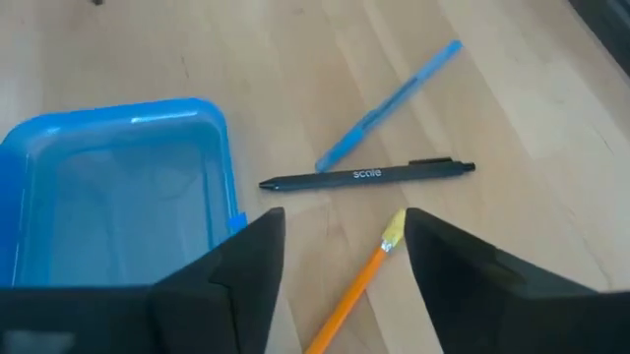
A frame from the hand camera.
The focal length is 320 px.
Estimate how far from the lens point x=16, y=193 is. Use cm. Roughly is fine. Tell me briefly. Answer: Point x=16, y=193 lies at roughly 21 cm from the camera.
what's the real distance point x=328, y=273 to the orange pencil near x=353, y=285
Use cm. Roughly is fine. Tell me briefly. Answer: Point x=328, y=273 and the orange pencil near x=353, y=285 sit about 2 cm from each other.
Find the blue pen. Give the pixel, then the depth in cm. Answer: x=395, y=99, 24 cm
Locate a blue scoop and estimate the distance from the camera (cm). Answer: I can't find the blue scoop in this picture.
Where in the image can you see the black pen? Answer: x=368, y=175
